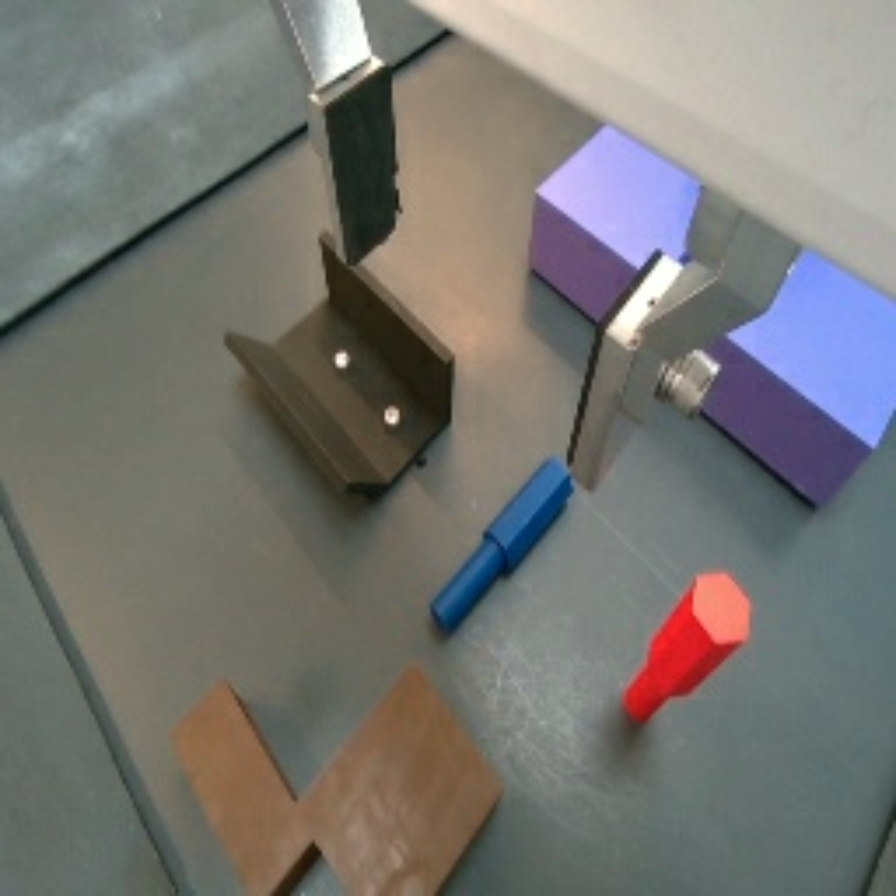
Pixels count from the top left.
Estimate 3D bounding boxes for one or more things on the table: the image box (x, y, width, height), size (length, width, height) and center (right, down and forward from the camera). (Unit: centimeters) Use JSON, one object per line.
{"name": "red hexagonal peg", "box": [623, 570, 126, 151], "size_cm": [2.2, 2.1, 10.0], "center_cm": [10.0, 7.2, 24.4]}

